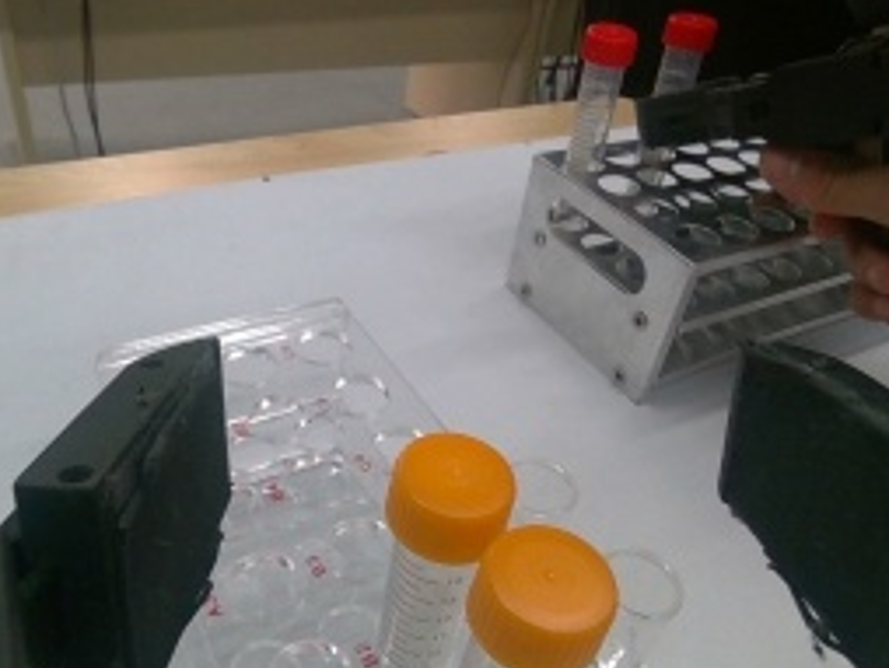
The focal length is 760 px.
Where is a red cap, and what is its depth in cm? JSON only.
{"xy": [607, 36], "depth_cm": 30.6}
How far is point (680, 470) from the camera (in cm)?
30.7
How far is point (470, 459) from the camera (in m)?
0.129
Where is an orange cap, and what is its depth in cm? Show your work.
Position in the image: (540, 599)
Endpoints: (508, 667), (574, 536)
Apparent span = sqrt((574 - 508)**2 + (667 - 536)**2) = 147 px
Physical span ~ 2.2 cm
Depth = focal length * physical span / apparent span = 760 * 2.2 / 147 = 11.4 cm
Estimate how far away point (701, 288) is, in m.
0.314
